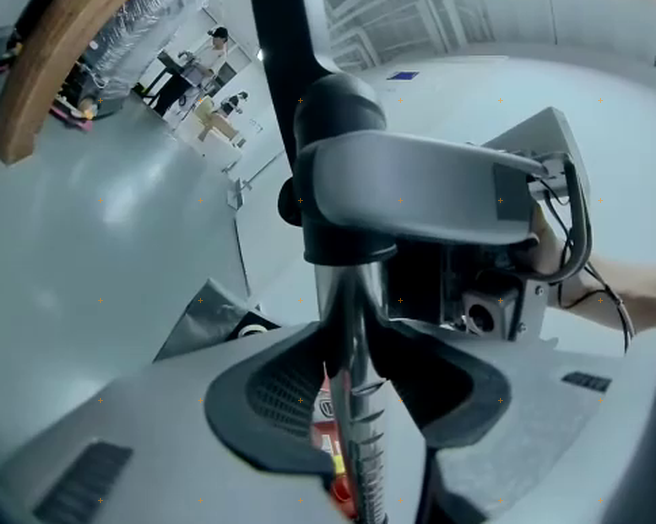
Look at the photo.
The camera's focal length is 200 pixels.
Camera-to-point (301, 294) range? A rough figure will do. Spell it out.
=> Eight hundred forty-four millimetres.
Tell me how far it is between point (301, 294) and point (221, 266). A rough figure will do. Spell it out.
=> Five hundred fifty-four millimetres.
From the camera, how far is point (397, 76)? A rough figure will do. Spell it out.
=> One thousand one hundred forty-three millimetres.
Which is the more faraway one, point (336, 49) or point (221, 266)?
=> Point (336, 49).
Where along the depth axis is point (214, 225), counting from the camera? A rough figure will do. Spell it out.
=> One thousand three hundred fifty-four millimetres.
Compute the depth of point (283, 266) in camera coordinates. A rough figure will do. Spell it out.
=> Nine hundred seventy-four millimetres.
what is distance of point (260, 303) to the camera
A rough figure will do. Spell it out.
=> Nine hundred ninety-one millimetres.
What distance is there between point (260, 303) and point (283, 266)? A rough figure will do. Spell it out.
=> Two hundred eighteen millimetres.
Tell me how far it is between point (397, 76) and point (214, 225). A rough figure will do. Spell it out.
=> One thousand eight hundred six millimetres.
